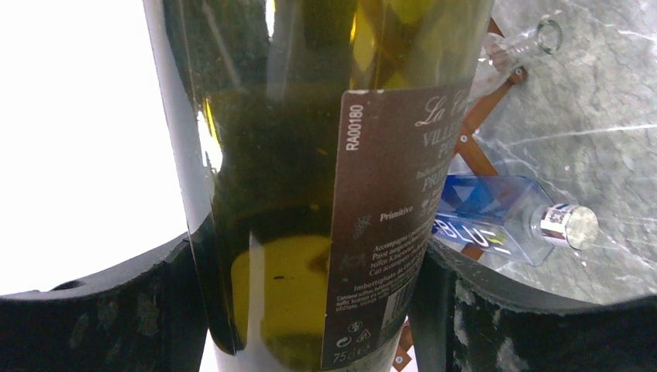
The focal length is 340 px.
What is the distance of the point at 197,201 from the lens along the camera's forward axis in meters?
0.073

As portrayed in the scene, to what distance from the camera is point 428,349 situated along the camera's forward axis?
10.3 cm

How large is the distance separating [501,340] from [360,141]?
0.148 feet

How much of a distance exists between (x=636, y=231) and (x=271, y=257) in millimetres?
337

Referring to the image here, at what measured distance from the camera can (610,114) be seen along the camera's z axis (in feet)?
0.961

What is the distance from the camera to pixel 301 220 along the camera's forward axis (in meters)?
0.067

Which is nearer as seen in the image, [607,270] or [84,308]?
[84,308]

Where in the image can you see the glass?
(271, 193)

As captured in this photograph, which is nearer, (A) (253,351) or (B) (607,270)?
(A) (253,351)

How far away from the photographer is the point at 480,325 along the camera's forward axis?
6.9cm

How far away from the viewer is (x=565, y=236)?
0.809ft

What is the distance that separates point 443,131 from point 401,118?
0.013 metres

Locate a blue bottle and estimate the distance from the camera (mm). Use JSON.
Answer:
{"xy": [495, 221], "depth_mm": 288}

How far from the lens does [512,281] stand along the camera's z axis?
85 millimetres

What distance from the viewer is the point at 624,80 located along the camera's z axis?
0.926ft

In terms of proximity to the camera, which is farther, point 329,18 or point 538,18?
point 538,18

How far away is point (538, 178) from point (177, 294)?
0.385 metres

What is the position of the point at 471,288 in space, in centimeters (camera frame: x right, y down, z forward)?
(3.3, 2.3, 7.6)

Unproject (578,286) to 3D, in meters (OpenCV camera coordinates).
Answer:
(0.243, 0.095, 0.321)
